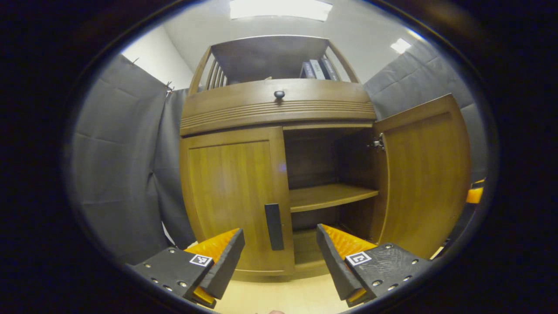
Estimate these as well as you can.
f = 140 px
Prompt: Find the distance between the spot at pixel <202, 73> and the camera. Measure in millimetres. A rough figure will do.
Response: Roughly 418 mm from the viewpoint.

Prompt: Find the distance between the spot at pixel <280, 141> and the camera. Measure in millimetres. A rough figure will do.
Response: Roughly 321 mm from the viewpoint.

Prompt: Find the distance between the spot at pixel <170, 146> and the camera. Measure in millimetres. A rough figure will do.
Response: Roughly 840 mm from the viewpoint.

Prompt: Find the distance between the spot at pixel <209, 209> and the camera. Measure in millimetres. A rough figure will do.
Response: Roughly 298 mm from the viewpoint.

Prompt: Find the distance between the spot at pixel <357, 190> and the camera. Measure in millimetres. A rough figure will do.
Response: Roughly 397 mm from the viewpoint.

